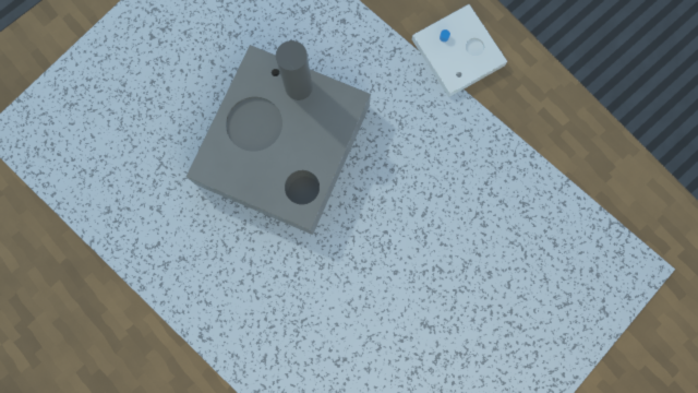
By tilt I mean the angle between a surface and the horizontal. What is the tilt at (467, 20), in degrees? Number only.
0

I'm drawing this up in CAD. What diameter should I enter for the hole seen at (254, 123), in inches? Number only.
2

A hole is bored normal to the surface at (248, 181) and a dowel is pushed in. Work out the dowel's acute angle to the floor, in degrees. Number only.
90

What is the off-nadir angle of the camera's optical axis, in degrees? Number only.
10

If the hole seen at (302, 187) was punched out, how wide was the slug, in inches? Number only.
1

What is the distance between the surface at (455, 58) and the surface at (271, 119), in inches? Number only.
7

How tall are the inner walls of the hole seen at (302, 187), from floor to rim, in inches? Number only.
1

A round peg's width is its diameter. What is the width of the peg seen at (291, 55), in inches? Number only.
1

